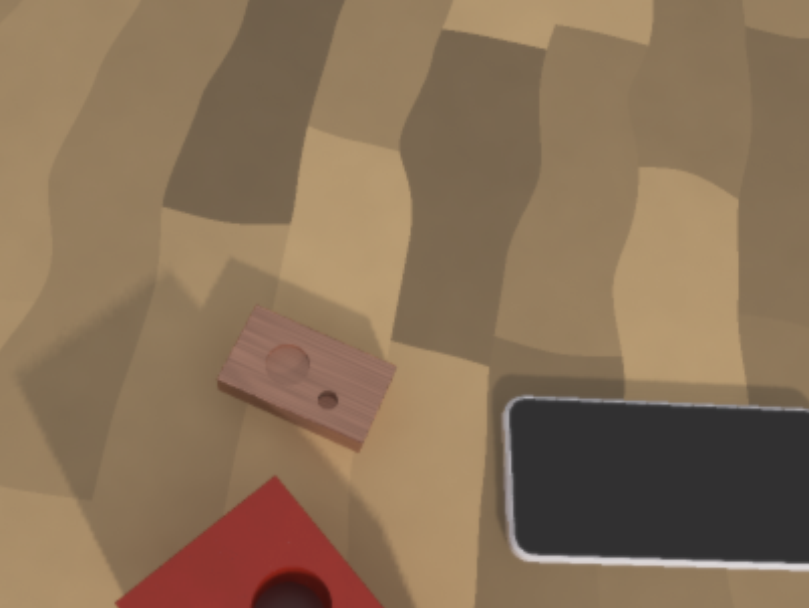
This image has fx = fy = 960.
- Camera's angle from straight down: 25°
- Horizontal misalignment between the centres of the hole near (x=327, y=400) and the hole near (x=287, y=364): 2.5 cm
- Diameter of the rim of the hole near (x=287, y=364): 2.0 cm
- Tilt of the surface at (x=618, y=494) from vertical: 90°
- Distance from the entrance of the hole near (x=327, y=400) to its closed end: 0.8 cm
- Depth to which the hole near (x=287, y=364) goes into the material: 0.4 cm
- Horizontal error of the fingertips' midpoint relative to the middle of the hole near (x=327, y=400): 12.0 cm
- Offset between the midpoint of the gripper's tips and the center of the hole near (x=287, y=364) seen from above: 13.7 cm
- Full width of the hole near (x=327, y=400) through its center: 0.9 cm
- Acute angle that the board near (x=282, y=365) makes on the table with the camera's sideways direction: 22°
